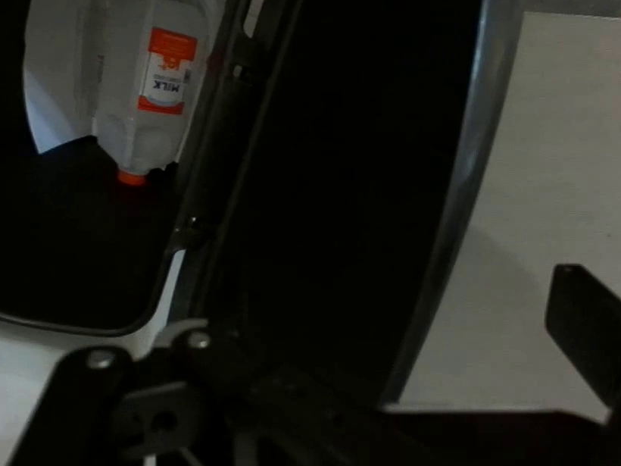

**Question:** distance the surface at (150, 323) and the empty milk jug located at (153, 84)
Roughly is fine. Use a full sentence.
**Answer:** The distance from the surface at (150, 323) to the empty milk jug located at (153, 84) is 35 centimeters.

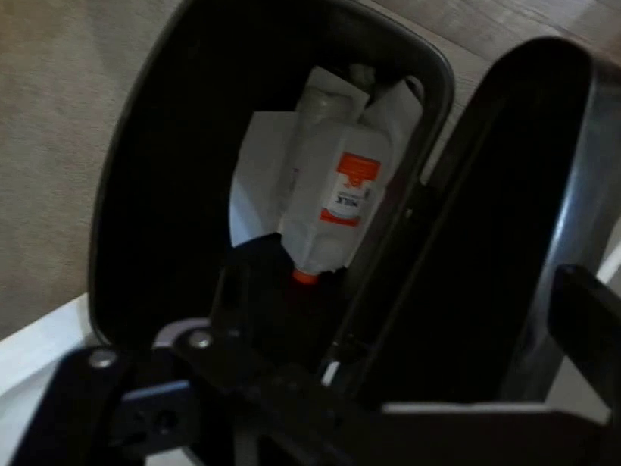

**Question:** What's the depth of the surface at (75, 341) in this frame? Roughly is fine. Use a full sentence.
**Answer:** Measured from the camera, the surface at (75, 341) is 63 centimeters away.

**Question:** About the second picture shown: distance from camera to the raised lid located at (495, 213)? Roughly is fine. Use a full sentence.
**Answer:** From the look of it, the raised lid located at (495, 213) is 39 centimeters from the camera.

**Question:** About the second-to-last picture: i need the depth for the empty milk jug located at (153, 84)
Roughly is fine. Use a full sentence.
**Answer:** The distance between the camera and the empty milk jug located at (153, 84) comes out to 72 centimeters.

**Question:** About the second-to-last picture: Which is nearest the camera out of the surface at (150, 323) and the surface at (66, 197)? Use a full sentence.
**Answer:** Of the two, the surface at (150, 323) and the surface at (66, 197), the one nearest the camera is the surface at (150, 323).

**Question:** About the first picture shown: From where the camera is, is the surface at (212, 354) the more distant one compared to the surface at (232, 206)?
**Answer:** No

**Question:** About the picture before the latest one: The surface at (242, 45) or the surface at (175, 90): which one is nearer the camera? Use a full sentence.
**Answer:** Looking at the surface at (242, 45) and the surface at (175, 90), what sits nearer the lens is the surface at (242, 45).

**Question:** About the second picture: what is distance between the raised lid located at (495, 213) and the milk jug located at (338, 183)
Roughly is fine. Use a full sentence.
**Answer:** A string stretched from the raised lid located at (495, 213) to the milk jug located at (338, 183) would measure 43 centimeters.

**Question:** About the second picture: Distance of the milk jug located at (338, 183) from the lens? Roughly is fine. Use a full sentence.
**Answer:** The milk jug located at (338, 183) sits 80 centimeters from the camera.

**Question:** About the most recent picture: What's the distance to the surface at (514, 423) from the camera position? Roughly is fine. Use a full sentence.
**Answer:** The picture puts the surface at (514, 423) at a depth of 9 centimeters.

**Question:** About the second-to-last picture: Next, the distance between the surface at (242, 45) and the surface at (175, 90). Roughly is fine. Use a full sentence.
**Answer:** The surface at (242, 45) and the surface at (175, 90) are 34 centimeters apart.

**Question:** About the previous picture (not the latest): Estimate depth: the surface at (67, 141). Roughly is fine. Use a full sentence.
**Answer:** From the look of it, the surface at (67, 141) is 83 centimeters from the camera.

